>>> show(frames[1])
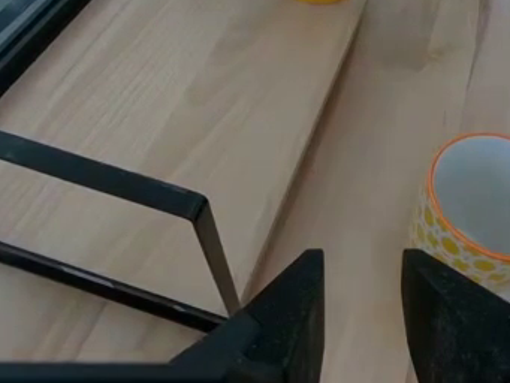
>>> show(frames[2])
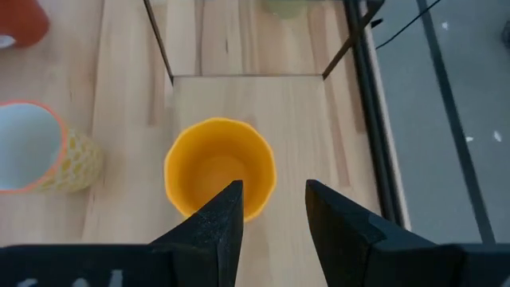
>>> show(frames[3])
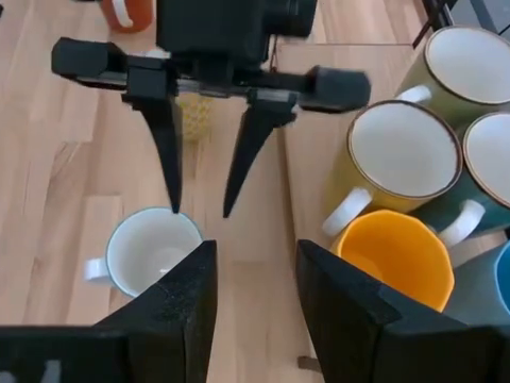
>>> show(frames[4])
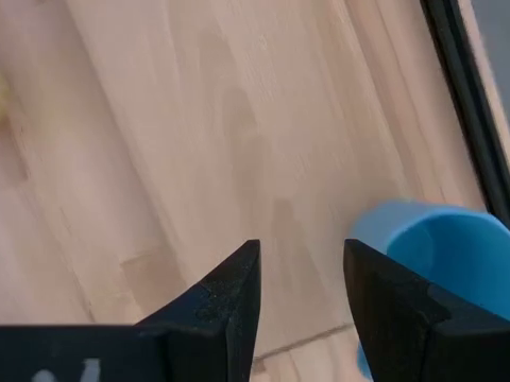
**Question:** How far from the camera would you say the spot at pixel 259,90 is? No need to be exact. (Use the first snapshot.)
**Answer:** 38 cm

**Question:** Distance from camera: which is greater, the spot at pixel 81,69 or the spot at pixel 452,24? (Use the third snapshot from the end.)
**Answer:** The spot at pixel 452,24

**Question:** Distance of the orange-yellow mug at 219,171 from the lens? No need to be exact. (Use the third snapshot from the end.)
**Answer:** 30 cm

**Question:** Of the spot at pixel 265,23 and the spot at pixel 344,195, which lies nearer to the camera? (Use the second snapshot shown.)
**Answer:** The spot at pixel 344,195

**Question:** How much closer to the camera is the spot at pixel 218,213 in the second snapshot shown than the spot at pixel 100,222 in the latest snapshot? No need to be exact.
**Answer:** 26 cm

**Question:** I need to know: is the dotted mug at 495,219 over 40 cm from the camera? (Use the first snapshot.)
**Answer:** No

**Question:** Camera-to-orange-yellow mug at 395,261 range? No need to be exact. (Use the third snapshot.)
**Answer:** 33 cm

